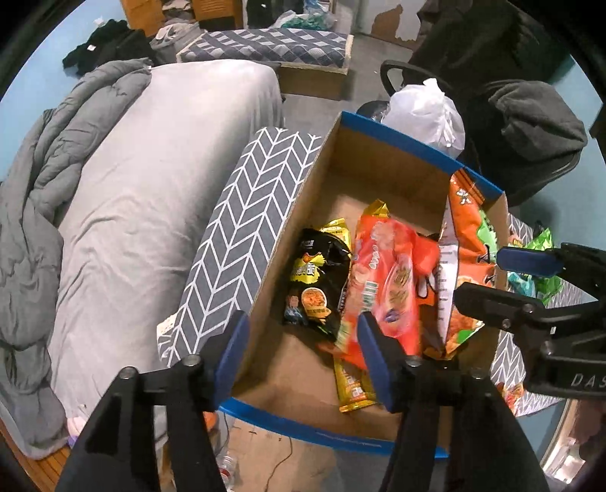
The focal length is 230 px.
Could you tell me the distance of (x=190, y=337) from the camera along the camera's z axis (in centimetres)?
24.4

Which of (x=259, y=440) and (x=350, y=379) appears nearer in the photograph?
(x=350, y=379)

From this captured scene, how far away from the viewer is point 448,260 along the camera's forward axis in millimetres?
178

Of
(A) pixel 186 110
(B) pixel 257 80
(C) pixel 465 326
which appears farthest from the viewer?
(B) pixel 257 80

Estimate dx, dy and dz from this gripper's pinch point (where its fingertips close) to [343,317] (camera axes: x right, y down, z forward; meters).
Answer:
(0.038, 0.022, 0.072)

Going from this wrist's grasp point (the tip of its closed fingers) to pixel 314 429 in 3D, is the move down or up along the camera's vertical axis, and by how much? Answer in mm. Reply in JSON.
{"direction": "down", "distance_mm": 107}

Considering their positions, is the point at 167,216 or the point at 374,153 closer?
the point at 374,153

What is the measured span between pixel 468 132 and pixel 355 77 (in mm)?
1240

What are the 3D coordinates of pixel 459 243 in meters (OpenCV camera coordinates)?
(0.137, -0.009, 0.169)

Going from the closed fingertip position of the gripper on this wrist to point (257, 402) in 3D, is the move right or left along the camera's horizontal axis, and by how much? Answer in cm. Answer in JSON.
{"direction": "left", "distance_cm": 3.9}

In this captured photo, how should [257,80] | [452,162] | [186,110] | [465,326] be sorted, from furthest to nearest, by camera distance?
[257,80] > [186,110] > [452,162] > [465,326]

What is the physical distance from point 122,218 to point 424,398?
78.5 centimetres

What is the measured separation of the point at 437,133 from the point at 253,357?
62.1 centimetres

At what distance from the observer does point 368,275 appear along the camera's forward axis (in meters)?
0.199

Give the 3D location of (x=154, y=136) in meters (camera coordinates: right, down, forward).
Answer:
(-0.533, -0.428, 0.637)

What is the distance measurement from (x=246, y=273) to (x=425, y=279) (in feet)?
0.651

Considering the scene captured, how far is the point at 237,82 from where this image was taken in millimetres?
715

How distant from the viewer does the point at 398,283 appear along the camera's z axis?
0.595 feet

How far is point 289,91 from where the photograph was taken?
1256mm

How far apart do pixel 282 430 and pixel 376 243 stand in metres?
0.176

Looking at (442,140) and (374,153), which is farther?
(442,140)

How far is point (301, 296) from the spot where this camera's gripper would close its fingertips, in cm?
7.5

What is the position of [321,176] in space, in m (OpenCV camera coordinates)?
(0.023, -0.089, 0.258)

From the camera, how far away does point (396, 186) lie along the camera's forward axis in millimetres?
287

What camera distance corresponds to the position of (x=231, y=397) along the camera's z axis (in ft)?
0.519

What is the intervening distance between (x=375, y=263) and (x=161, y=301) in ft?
1.829

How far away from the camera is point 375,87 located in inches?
53.38
